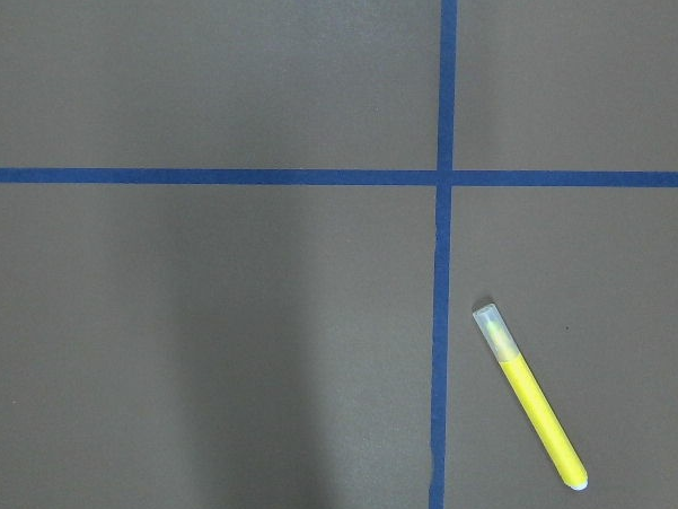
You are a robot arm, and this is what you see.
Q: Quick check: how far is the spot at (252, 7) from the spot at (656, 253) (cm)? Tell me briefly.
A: Somewhere around 30.7 cm.
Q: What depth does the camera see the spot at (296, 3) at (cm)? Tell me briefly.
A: Maybe 33.4 cm.
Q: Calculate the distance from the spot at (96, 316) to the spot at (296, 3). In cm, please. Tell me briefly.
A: They're about 24.7 cm apart.
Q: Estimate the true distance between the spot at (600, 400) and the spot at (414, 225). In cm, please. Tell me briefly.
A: Just about 17.0 cm.
